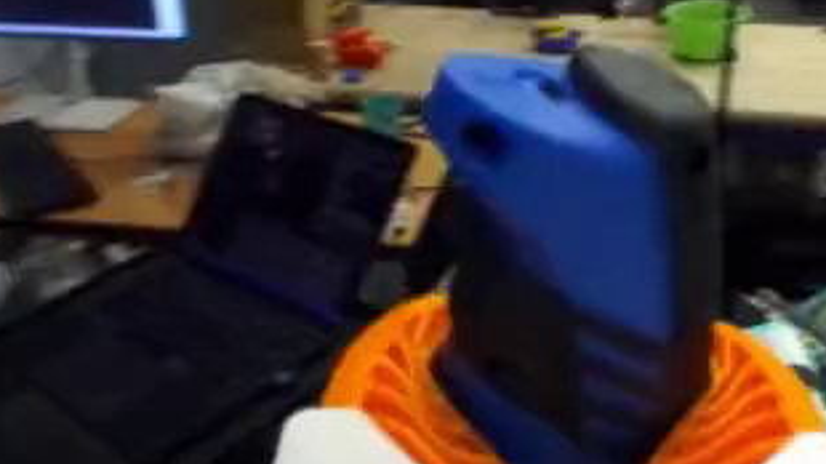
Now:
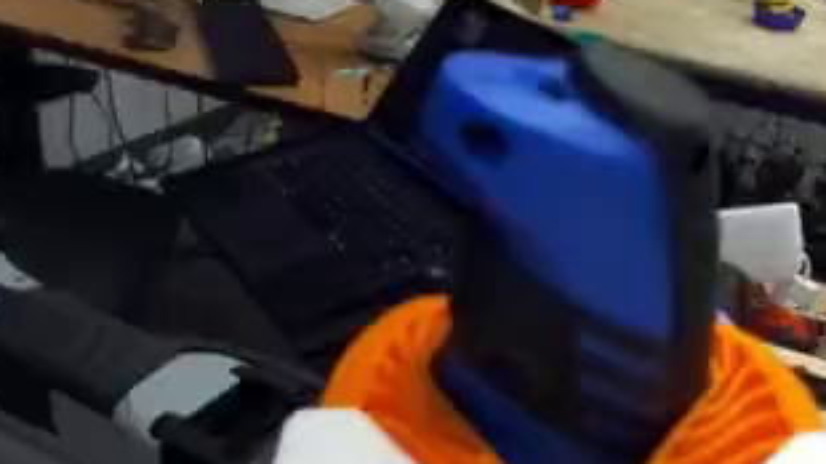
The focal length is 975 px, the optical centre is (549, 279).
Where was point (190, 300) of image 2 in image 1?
[23, 437]
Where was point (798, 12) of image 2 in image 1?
[573, 34]
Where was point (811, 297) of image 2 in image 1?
hidden
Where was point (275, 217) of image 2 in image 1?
[108, 357]
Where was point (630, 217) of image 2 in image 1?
on the gripper
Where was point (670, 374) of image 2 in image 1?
on the gripper
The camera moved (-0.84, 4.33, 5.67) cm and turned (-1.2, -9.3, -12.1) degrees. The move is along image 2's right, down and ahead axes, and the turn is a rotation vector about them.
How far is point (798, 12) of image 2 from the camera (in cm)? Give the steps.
Same point in image 1: (573, 34)
Lens distortion: small
Corrected for the turn = (573, 34) rotated by (1.2, 9.3, 12.1) degrees = (788, 34)
Parallax in y = 34 - 12 = 22 px
Pixels from centre = 34 - 279 = -245 px
Depth = (focal length * move down - pixels from centre * move ahead) / parallax = (975 * 4.33 - (-245) * 5.67) / 22 = (4221.75 - (-1389.15)) / 22 = 5610.9 / 22 = 255.0 cm
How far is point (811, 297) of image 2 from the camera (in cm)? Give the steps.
Same point in image 1: hidden, so can't triangulate
Depth by eye ≈ 115.4 cm
